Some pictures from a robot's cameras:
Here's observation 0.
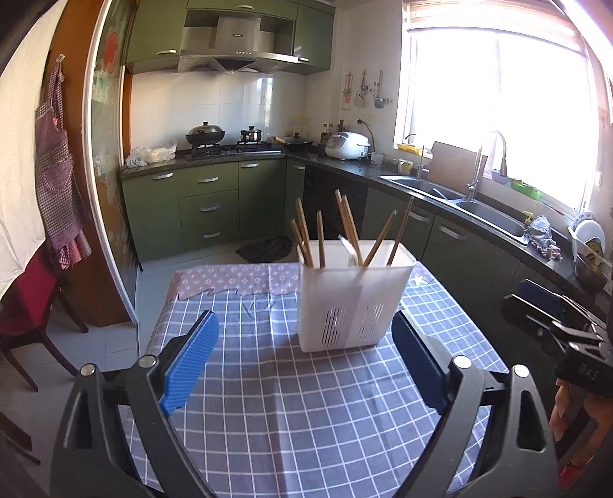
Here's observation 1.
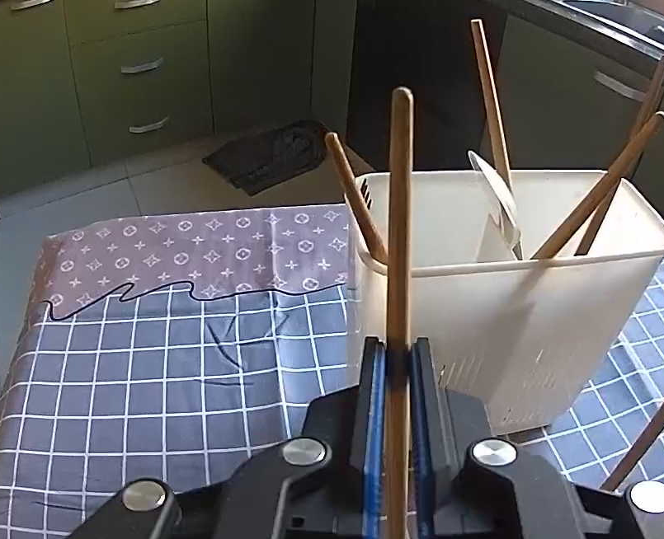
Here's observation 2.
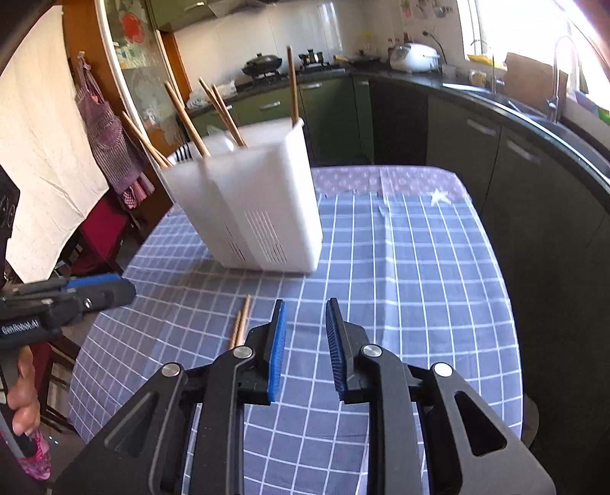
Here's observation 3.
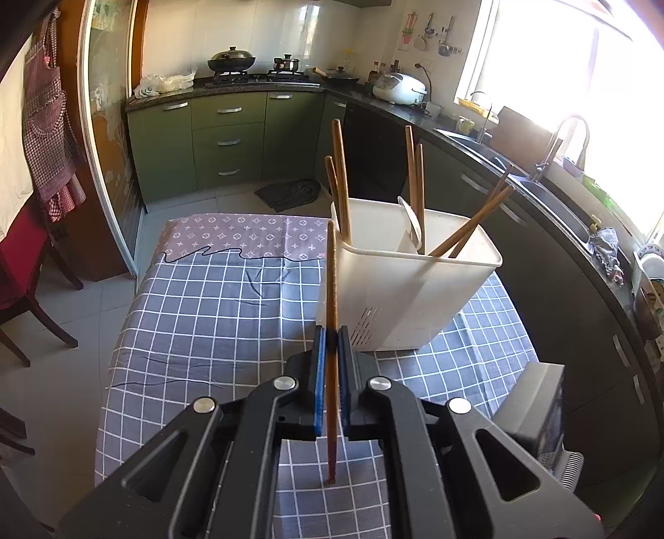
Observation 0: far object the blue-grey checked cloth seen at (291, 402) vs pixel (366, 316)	pixel (366, 316)
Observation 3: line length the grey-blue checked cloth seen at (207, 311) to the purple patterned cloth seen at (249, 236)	14.6 cm
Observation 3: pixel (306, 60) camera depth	154.0 cm
